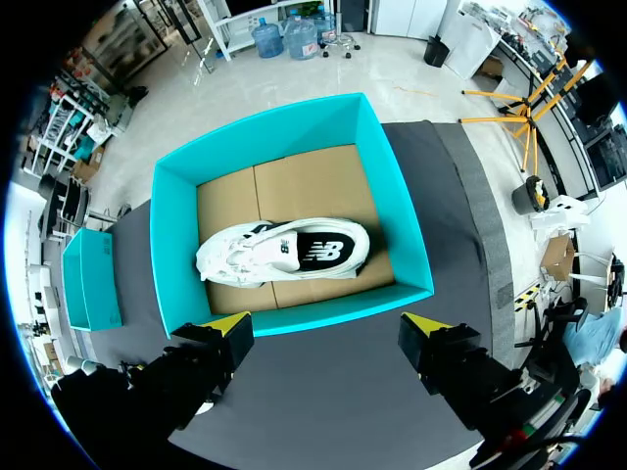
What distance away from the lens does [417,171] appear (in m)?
0.374

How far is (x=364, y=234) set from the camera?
23.8 centimetres

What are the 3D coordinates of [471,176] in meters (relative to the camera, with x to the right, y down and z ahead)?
(0.332, -0.148, 0.371)

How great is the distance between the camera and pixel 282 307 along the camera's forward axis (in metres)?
0.344

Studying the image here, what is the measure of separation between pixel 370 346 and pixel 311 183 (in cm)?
31.9

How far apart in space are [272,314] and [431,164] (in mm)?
419

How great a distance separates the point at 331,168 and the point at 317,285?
0.707ft

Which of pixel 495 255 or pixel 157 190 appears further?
pixel 495 255

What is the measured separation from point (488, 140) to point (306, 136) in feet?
5.777

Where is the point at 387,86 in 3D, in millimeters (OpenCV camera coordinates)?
(505, -1292, 1311)

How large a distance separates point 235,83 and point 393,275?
6.905 ft

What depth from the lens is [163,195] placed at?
26.6 cm

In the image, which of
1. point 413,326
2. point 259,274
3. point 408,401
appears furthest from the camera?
point 408,401

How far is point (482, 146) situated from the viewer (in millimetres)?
1171

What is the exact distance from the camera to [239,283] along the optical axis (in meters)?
0.303

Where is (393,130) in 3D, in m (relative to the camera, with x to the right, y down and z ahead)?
(0.145, -0.242, 0.389)

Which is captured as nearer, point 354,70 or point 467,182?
point 467,182

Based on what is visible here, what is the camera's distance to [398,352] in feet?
1.086

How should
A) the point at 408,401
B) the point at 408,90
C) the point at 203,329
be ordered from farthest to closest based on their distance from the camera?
the point at 408,90
the point at 408,401
the point at 203,329

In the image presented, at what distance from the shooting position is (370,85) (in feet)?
4.315

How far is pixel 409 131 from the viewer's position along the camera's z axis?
0.387m

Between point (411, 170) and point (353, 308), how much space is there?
0.982ft

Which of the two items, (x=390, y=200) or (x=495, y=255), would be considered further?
(x=495, y=255)
